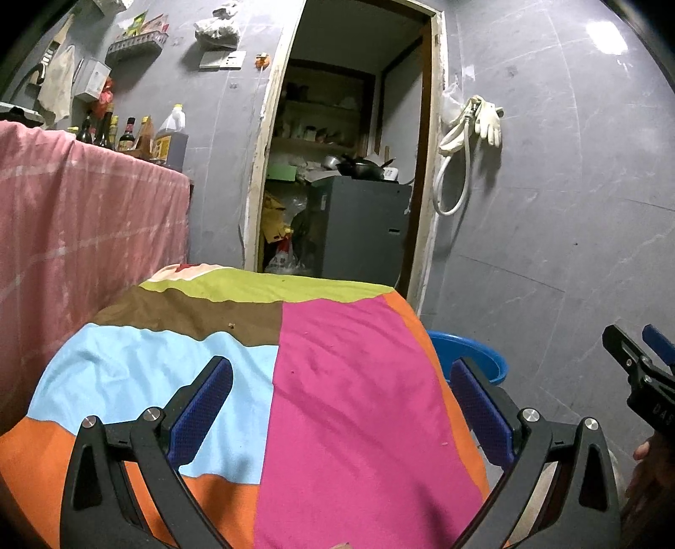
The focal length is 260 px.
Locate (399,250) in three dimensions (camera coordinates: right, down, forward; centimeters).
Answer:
(34.0, -19.4, 142.4)

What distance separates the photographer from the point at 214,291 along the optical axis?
400 mm

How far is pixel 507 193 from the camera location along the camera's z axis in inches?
28.78

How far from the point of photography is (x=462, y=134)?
798 millimetres

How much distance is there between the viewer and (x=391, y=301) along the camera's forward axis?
408 millimetres

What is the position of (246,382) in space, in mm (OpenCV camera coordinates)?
(-73, 77, 184)

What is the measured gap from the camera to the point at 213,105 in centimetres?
66.5

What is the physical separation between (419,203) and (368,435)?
1047mm

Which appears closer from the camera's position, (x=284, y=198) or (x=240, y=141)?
(x=240, y=141)

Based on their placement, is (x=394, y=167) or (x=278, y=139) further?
(x=278, y=139)

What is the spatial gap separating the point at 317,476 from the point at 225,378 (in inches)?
3.11

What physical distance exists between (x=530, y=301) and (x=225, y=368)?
845 millimetres

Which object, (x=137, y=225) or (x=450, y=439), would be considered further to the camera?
(x=137, y=225)

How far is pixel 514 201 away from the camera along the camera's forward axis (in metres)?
0.70

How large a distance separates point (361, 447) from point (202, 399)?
11.5 cm

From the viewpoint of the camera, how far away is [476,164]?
863mm

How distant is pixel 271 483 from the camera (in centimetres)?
10.9
